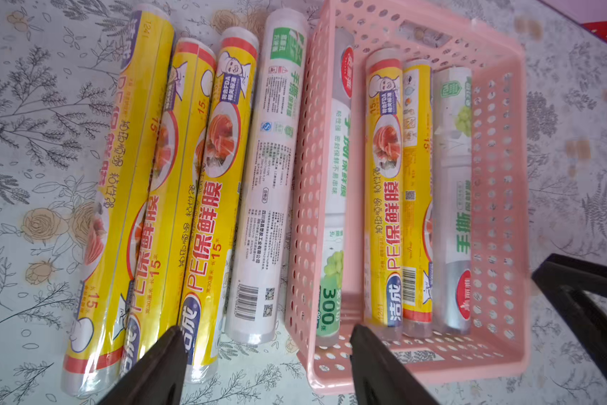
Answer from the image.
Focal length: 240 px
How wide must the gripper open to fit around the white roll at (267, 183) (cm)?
4.6 centimetres

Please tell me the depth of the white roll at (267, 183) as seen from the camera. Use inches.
8.9 inches

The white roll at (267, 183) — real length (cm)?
30.2 centimetres

